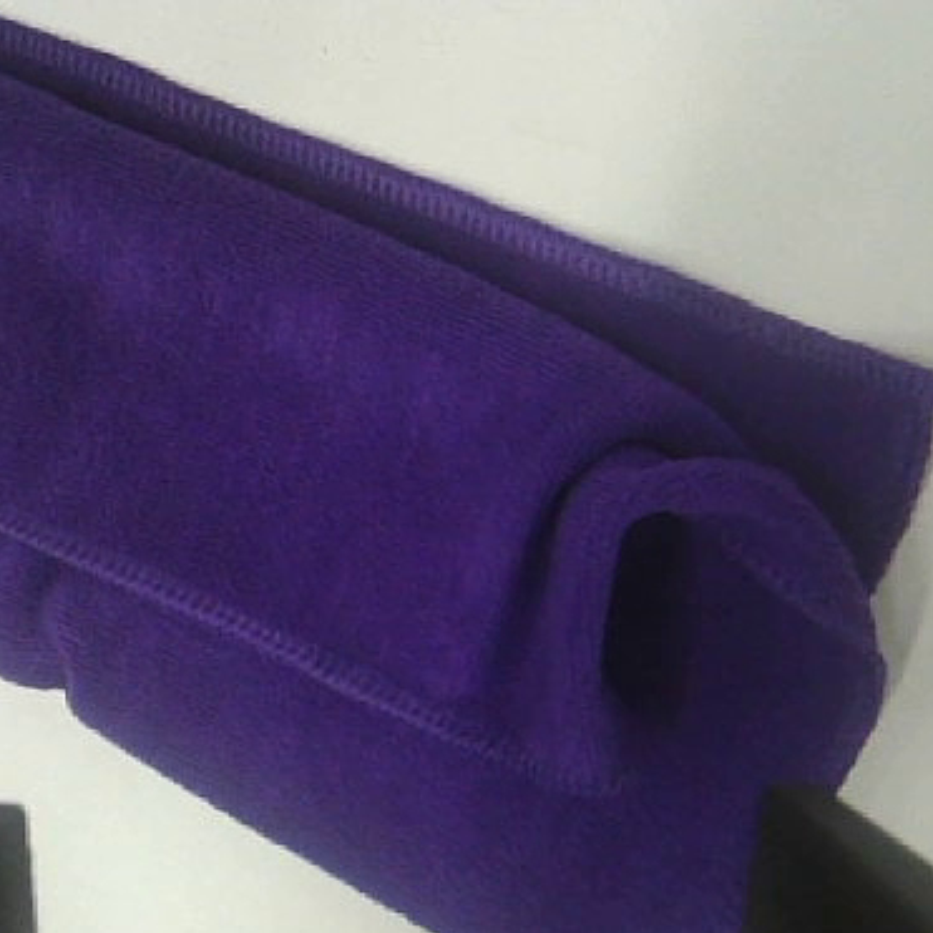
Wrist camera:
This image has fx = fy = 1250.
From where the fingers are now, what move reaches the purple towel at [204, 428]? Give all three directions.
left by 0.03 metres; up by 0.01 metres; forward by 0.15 metres

